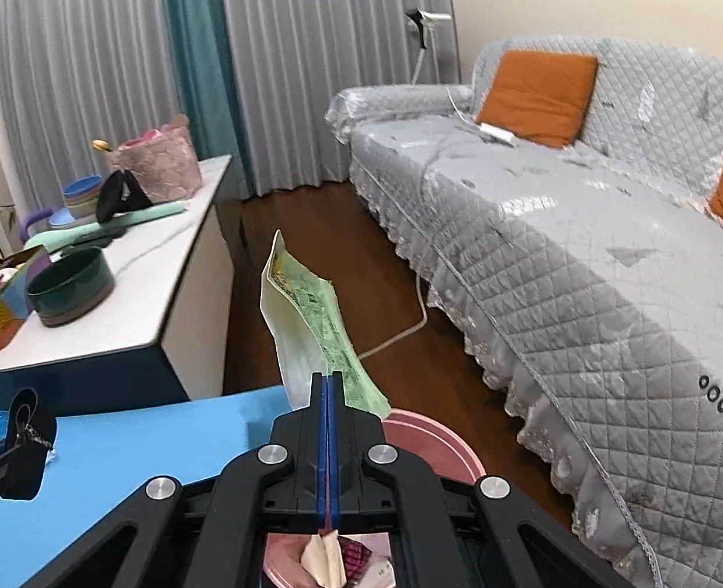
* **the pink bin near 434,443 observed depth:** 1.3 feet
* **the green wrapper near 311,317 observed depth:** 0.5 feet
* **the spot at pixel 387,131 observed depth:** 4.3 feet
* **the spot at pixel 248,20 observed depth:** 5.0 feet
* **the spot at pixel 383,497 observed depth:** 0.2 feet
